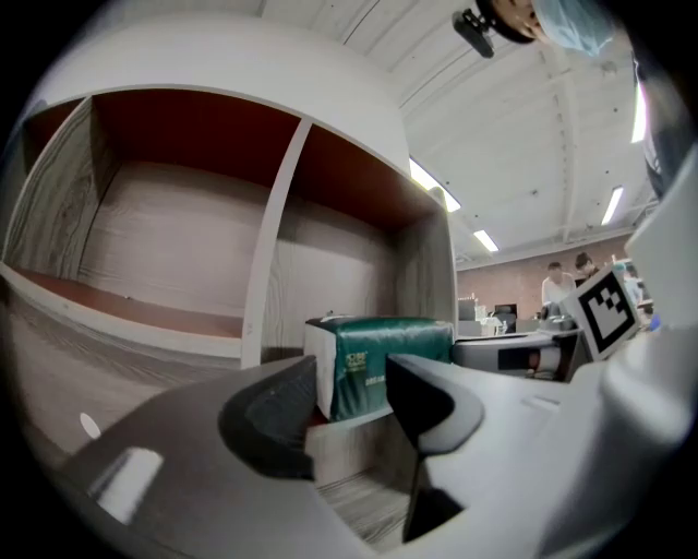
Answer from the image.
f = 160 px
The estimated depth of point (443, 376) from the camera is 2 inches.
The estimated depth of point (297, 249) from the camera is 10 inches.
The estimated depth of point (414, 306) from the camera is 11 inches.
